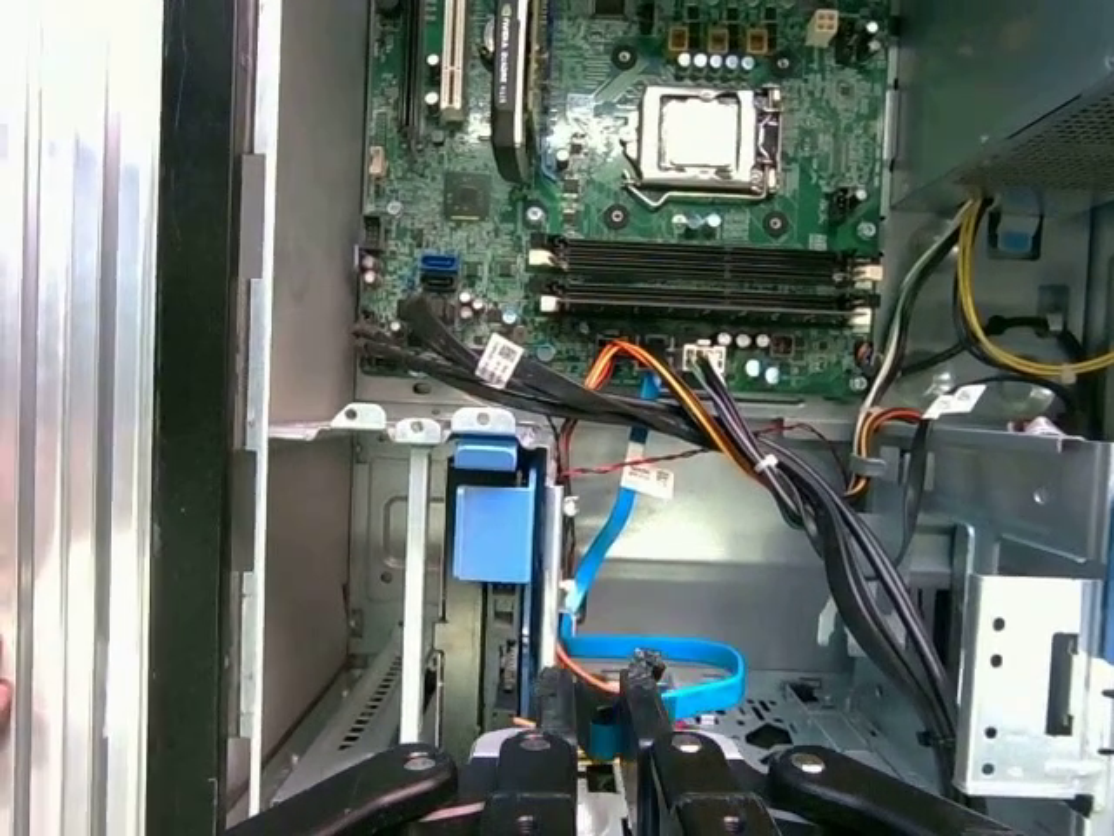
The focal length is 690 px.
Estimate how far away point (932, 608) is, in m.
0.334
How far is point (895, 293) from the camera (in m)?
0.330
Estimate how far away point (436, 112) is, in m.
0.320
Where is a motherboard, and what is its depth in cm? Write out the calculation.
Pixel: (651, 173)
Opposite edges: (364, 178), (880, 201)
Span in pixels = sqrt((880 - 364)^2 + (201 - 178)^2) = 517 px
Real span: about 24.3 cm
Distance from the camera = focal length * real span / span in pixels = 690 * 24.3 / 517 = 32.4 cm
